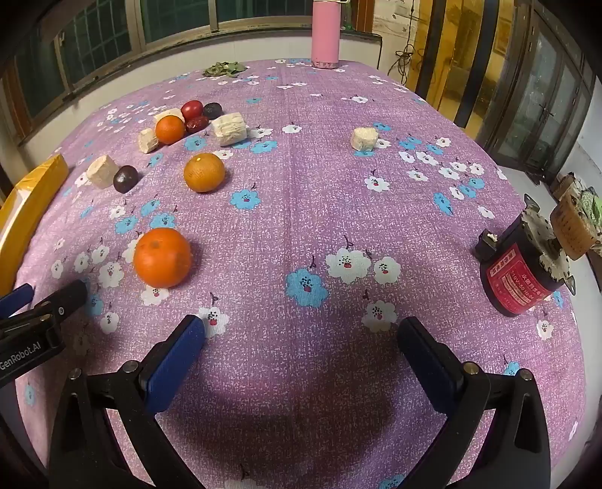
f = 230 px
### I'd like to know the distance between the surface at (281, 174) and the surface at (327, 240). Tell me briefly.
About 7.2 centimeters, straight-line.

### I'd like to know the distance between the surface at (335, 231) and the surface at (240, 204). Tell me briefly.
About 6.9 centimeters, straight-line.

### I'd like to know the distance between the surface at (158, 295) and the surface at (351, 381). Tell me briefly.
About 11.6 centimeters, straight-line.

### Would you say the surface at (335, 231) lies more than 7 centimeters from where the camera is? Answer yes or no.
yes

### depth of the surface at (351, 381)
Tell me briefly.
I'd estimate 9.3 centimeters.

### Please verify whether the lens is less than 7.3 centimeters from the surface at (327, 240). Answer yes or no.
no

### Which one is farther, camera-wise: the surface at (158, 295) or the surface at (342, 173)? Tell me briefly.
The surface at (342, 173) is further.

